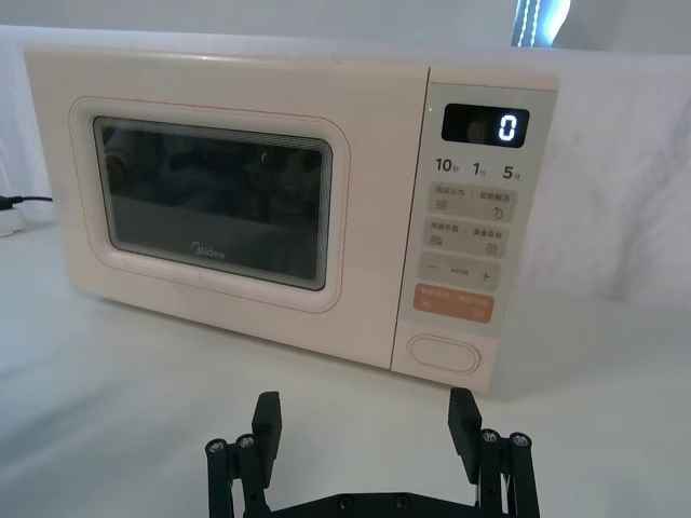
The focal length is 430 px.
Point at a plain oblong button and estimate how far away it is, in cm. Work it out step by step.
Location: (444, 354)
Edges: (408, 345), (479, 361)
Size in pixels = sqrt((479 - 408)**2 + (361 - 345)**2) = 73 px
Real size ~ 5.6 cm
Depth = focal length * real size / size in pixels = 430 * 5.6 / 73 = 33.0 cm
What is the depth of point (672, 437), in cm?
33.0
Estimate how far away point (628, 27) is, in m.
0.557
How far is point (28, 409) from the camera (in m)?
0.309
